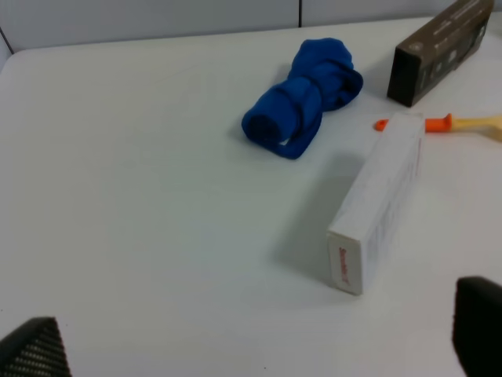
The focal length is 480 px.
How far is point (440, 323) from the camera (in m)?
0.379
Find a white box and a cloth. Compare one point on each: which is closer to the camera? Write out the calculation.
White box: at (363, 225), depth ≈ 35.1 cm
Cloth: at (283, 122), depth ≈ 48.1 cm
Depths: 35.1 < 48.1
Closer to the camera: white box
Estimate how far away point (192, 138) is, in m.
0.547
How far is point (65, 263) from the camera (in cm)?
45.0
